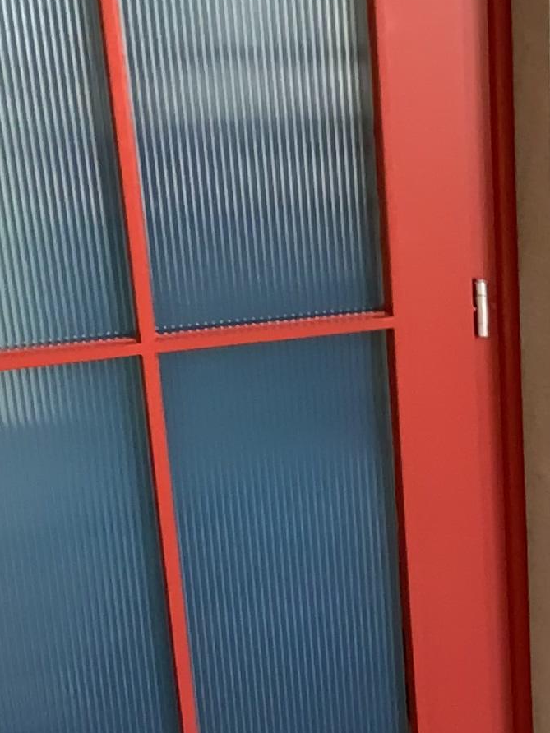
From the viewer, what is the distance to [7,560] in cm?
204

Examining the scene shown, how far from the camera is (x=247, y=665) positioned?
2137 mm

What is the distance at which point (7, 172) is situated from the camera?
2814mm

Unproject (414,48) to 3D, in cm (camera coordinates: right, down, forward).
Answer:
(21, -47, 192)

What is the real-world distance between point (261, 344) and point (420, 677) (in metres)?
0.65

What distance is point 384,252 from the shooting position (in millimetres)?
2013

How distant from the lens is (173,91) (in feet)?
6.37

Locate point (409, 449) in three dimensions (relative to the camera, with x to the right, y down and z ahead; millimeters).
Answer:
(214, 133, 2087)

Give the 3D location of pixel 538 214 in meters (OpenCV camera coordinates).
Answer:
(0.39, -0.22, 1.92)

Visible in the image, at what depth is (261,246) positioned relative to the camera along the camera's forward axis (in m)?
2.00

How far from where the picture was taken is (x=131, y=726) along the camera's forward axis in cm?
214

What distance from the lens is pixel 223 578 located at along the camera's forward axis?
2078mm

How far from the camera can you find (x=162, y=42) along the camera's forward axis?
191 centimetres
